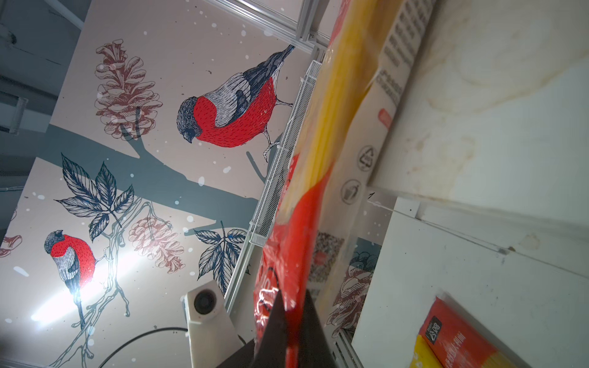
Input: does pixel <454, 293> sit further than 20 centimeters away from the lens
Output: yes
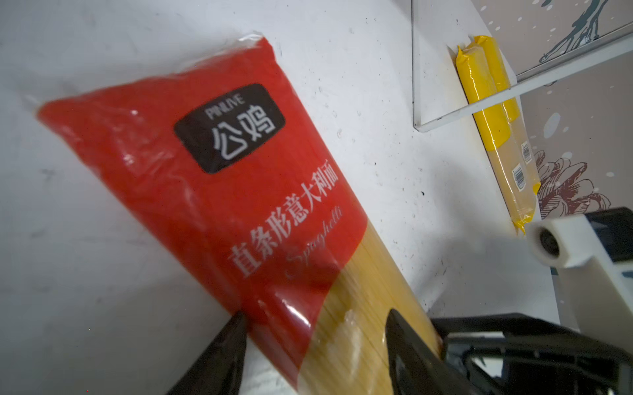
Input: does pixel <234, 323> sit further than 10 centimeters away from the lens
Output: no
